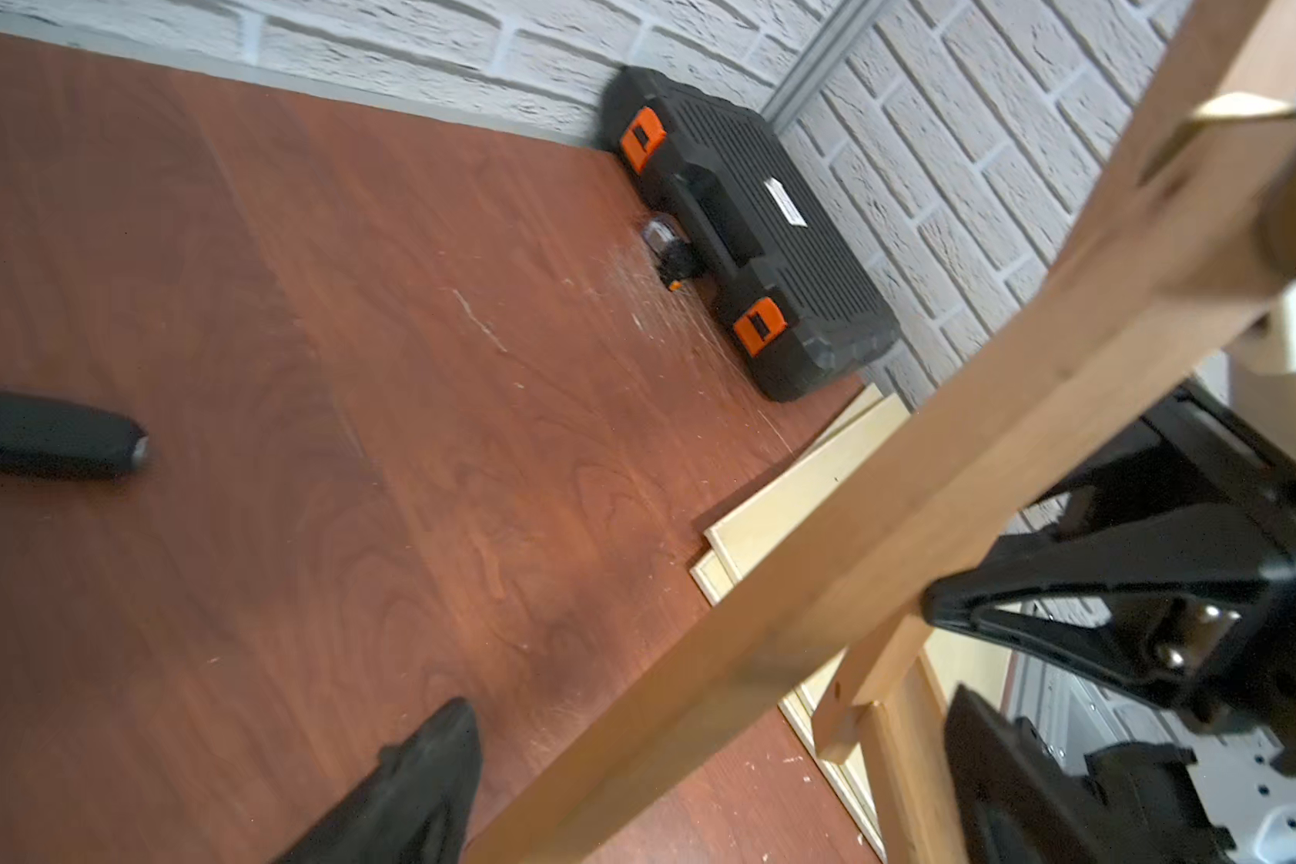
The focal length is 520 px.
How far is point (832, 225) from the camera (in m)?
0.693
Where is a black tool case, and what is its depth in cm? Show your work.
Location: (802, 310)
Endpoints: (643, 68), (841, 374)
Size in pixels = sqrt((841 - 643)^2 + (374 - 68)^2) = 364 px
Actual size: about 36.5 cm
Depth = focal length * actual size / size in pixels = 520 * 36.5 / 364 = 52.1 cm
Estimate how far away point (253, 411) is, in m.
0.251
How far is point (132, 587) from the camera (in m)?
0.199
